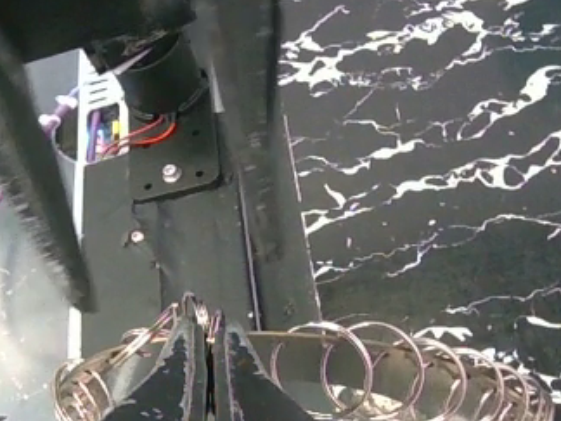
**Question:** Where along the depth axis is the surface at 361,0, counting from the camera? A rough figure will do. Reply in plain English.
**Answer:** The depth of the surface at 361,0 is 569 mm.

**Question:** Assess if the surface at 452,35 is at a larger distance from the camera than the surface at 70,215.
**Answer:** yes

**Question:** Please report the distance between the lens and the surface at 291,70. A rough figure will do. Reply in plain English.
**Answer:** The distance between the camera and the surface at 291,70 comes out to 543 mm.

**Question:** Which sits closer to the camera, the surface at 380,4 or the surface at 501,189, in this frame? Reply in plain English.
**Answer:** Weighing the surface at 380,4 against the surface at 501,189 for camera distance, the nearer is the surface at 501,189.

